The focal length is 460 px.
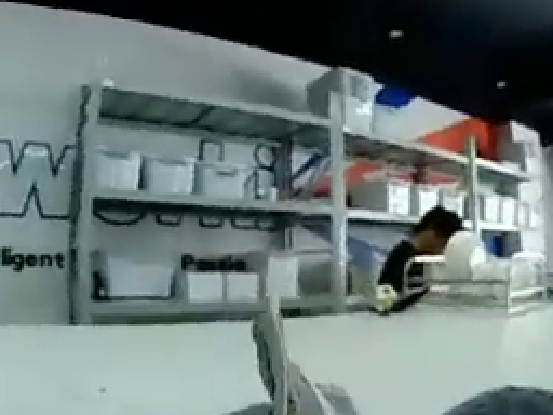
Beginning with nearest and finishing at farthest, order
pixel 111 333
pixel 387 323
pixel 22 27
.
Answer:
pixel 111 333 < pixel 387 323 < pixel 22 27

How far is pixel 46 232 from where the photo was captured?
2.425 m

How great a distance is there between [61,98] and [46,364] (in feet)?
7.810

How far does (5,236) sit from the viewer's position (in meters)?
2.288

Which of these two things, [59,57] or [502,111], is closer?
[59,57]

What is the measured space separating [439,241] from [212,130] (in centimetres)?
166.0

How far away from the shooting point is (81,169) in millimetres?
2457

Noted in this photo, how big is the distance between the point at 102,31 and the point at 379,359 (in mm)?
2824

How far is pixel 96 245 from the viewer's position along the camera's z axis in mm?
2572

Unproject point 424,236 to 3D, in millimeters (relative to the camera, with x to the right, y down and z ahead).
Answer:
(758, 146, 2264)

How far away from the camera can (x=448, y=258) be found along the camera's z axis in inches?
55.35

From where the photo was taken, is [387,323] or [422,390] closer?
[422,390]

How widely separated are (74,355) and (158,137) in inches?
92.66

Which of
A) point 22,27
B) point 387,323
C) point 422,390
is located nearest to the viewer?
point 422,390

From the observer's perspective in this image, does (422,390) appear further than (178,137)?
No

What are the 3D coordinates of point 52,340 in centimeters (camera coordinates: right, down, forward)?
(-43.3, 25.4, 78.7)

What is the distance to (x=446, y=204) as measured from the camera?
3.496 meters

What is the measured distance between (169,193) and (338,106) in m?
1.214

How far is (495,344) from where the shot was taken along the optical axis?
0.746 meters

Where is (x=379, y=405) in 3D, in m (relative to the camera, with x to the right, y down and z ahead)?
(0.110, 0.210, 0.449)

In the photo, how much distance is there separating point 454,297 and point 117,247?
1.978 metres

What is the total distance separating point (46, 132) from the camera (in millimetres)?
2484

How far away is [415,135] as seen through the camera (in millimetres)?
4309
